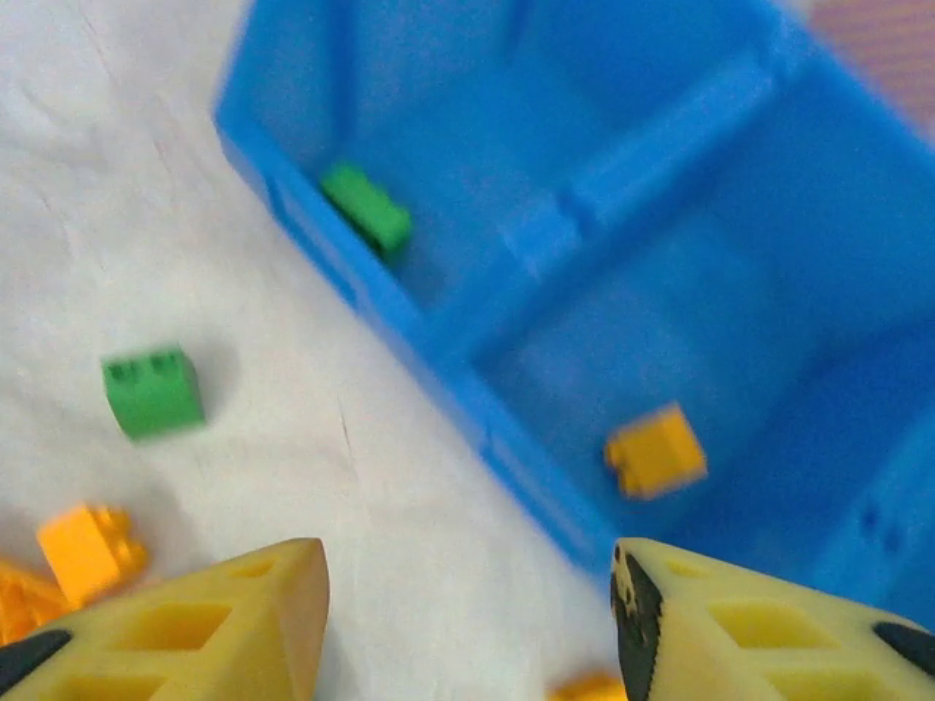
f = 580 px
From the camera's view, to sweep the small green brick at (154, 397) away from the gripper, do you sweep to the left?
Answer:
Yes
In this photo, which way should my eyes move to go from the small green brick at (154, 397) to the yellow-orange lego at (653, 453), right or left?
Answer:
Right
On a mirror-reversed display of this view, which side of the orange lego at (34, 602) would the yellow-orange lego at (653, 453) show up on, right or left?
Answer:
Left
